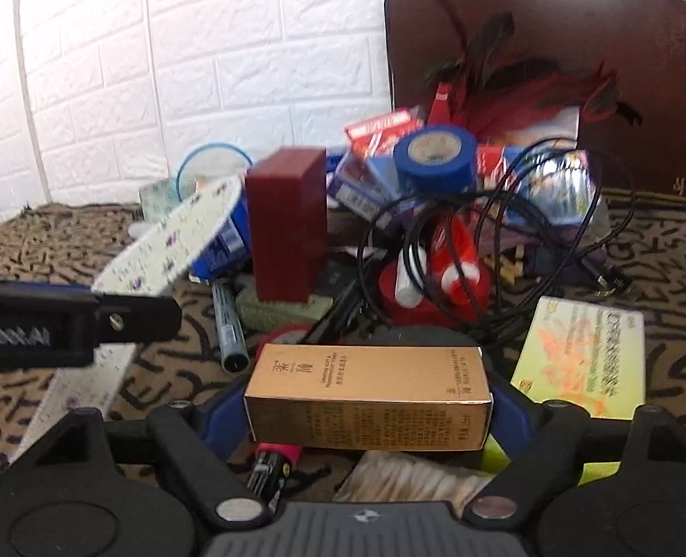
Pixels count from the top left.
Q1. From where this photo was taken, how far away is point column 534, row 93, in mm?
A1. 259 millimeters

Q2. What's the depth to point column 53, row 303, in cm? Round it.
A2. 9 centimeters

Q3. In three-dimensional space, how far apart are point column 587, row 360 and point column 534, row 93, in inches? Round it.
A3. 7 inches

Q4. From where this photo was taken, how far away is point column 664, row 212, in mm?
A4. 357 millimeters

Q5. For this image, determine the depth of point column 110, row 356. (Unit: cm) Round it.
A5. 16 centimeters

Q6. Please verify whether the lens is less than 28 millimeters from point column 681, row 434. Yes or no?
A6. no

